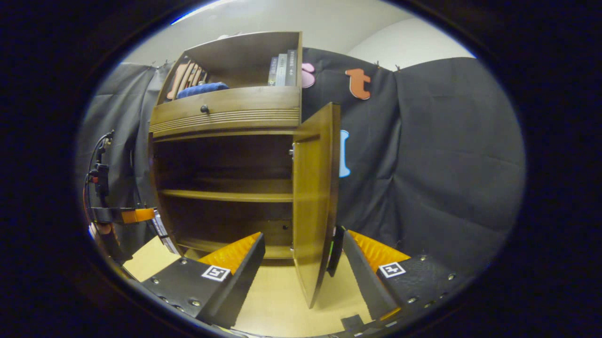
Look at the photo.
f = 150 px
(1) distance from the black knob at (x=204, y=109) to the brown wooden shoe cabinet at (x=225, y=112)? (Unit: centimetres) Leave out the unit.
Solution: 7.3
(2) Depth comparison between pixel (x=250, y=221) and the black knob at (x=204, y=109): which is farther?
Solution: pixel (x=250, y=221)
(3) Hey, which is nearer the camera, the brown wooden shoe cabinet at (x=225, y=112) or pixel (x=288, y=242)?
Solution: brown wooden shoe cabinet at (x=225, y=112)
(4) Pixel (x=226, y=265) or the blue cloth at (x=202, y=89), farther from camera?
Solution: blue cloth at (x=202, y=89)
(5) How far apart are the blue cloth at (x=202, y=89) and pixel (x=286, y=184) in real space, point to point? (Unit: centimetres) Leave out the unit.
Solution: 53.1
